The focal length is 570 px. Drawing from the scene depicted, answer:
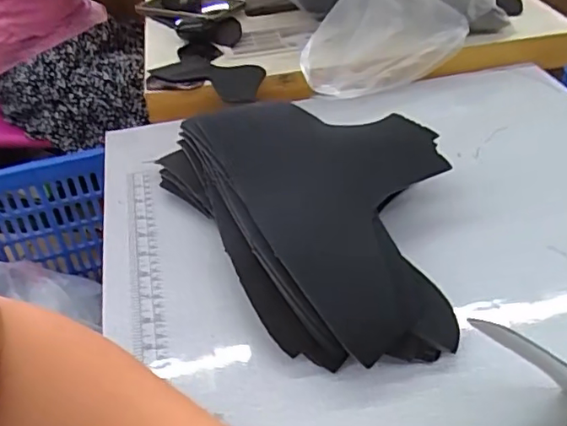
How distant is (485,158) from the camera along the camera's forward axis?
597 mm

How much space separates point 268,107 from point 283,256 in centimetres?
20.9

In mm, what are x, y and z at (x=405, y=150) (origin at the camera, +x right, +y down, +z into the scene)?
(106, -55, 502)

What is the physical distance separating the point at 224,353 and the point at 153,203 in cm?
19.3

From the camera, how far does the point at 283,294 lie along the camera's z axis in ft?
1.334

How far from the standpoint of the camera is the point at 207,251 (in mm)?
486

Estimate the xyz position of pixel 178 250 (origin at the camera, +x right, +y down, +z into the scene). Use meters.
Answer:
(-0.092, 0.033, 0.495)

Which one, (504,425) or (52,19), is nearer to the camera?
(504,425)

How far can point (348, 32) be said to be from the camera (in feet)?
2.292

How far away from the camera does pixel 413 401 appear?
385mm

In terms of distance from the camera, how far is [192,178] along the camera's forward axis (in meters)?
0.530

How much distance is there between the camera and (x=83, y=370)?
328mm

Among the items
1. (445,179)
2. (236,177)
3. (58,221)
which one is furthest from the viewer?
(58,221)

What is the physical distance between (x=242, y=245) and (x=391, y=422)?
0.538 ft

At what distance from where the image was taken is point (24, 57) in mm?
1061

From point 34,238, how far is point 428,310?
753 millimetres

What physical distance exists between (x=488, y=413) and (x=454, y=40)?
46.1cm

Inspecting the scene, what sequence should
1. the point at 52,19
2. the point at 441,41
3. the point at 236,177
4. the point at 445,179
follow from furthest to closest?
the point at 52,19
the point at 441,41
the point at 445,179
the point at 236,177

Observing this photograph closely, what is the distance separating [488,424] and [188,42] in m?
0.592

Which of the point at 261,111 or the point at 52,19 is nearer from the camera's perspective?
the point at 261,111

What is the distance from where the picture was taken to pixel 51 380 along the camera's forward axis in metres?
0.325

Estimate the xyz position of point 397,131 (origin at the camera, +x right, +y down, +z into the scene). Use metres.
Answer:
(0.105, -0.075, 0.530)
